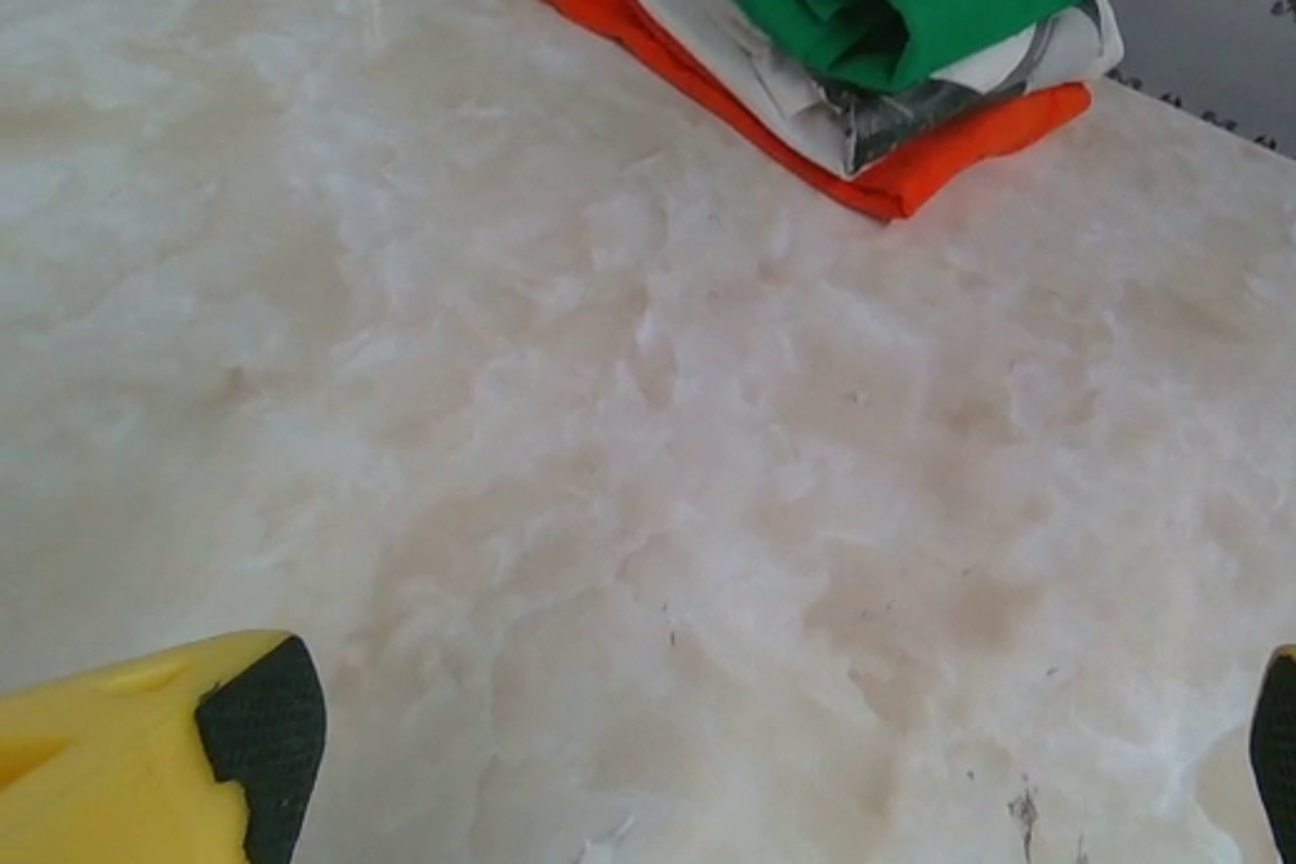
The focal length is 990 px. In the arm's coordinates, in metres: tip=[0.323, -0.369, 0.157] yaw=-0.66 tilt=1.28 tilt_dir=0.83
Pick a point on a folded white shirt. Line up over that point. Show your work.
Folded white shirt: at (720, 18)
Where the gripper would land: below the picture
Gap right in the picture ≈ -0.004 m
Gap up in the picture ≈ 0.321 m
Picture right, in the arm's axes = (cos(yaw), sin(yaw)) = (cos(-0.66), sin(-0.66)) = (0.790, -0.613)
Picture up, in the arm's axes = (-sin(yaw), cos(yaw)) = (0.613, 0.790)
Move = gap right × picture right + gap up × picture up = -0.004 × (0.790, -0.613) + 0.321 × (0.613, 0.790) = (0.194, 0.256) m
New position = tip + move = (0.323, -0.369) + (0.194, 0.256) = (0.517, -0.113) m
Distance to move = √(0.194² + 0.256²) = 0.321 m
Lined up to begin with (within 0.02 m)? 0.321 ≥ 0.02, so no
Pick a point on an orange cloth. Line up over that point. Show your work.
Orange cloth: at (932, 173)
Where the gripper would land: below the picture
Gap right in the picture ≈ 0.082 m
Gap up in the picture ≈ 0.264 m
Picture right, in the arm's axes = (cos(yaw), sin(yaw)) = (cos(-0.66), sin(-0.66)) = (0.790, -0.613)
Picture up, in the arm's axes = (-sin(yaw), cos(yaw)) = (0.613, 0.790)
Move = gap right × picture right + gap up × picture up = 0.082 × (0.790, -0.613) + 0.264 × (0.613, 0.790) = (0.227, 0.158) m
New position = tip + move = (0.323, -0.369) + (0.227, 0.158) = (0.550, -0.211) m
Distance to move = √(0.227² + 0.158²) = 0.277 m
Lined up to begin with (within 0.02 m)? 0.277 ≥ 0.02, so no
